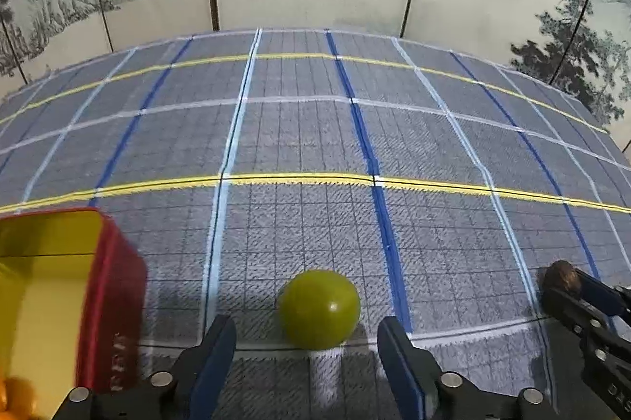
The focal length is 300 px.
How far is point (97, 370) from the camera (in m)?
0.09
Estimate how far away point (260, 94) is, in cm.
25.4
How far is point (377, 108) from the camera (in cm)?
25.0
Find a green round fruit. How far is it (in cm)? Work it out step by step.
Pixel: (318, 305)
Opposite edges: (278, 309), (359, 309)
Apparent size = 359 - 278 = 81 px
True size ≈ 3.5 cm
Depth = focal length · true size / apparent size = 300 · 3.5 / 81 = 13.0 cm
